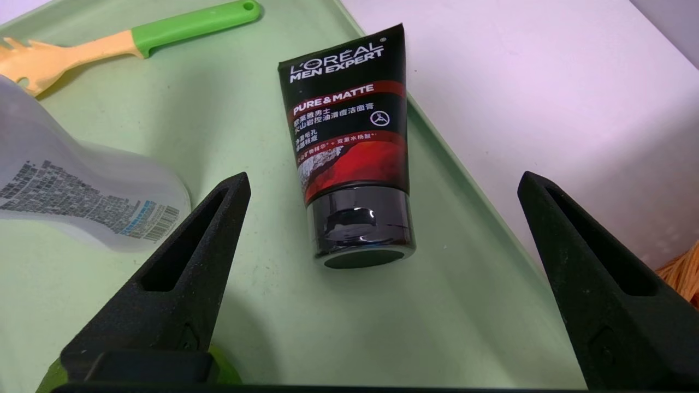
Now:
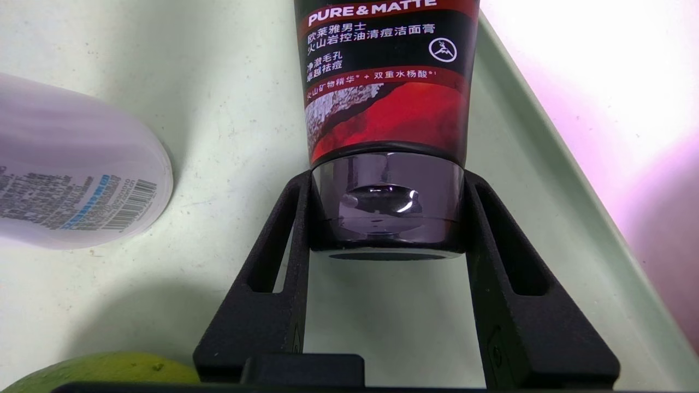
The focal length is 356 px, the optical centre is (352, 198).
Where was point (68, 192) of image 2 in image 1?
[126, 209]
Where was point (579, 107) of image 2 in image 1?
[487, 146]
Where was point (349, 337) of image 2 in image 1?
[313, 321]
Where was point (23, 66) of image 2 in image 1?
[99, 138]
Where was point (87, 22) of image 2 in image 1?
[140, 108]
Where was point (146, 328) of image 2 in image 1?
hidden
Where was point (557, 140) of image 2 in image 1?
[464, 170]
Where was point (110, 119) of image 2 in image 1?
[151, 168]
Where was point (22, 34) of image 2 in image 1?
[100, 118]
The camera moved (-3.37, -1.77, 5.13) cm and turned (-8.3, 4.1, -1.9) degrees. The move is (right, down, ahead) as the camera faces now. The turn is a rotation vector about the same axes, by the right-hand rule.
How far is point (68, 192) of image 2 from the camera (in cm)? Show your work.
In image 1: (126, 209)
Lens distortion: small
Without the rotation = (126, 209) rotated by (8.3, -4.1, 1.9) degrees = (87, 148)
Shift in y = 148 − 192 = -44 px
Pixels from centre = 148 − 198 = -50 px
Depth = (focal length × move down − pixels from centre × move ahead) / shift = (356 × (-1.77) − (-50) × 5.13) / (-44) = (-630.12 − (-256.5)) / (-44) = -373.62 / (-44) = 8.5 cm
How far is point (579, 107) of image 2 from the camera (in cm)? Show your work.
In image 1: (487, 146)
Lens distortion: small
Without the rotation = (487, 146) rotated by (8.3, -4.1, 1.9) degrees = (465, 98)
Shift in x = 465 − 579 = -114 px
Pixels from centre = 465 − 352 = 113 px
Depth = (focal length × move right − pixels from centre × move ahead) / shift = (356 × (-3.37) − 113 × 5.13) / (-114) = (-1199.72 − 579.69) / (-114) = -1779.41 / (-114) = 15.6 cm
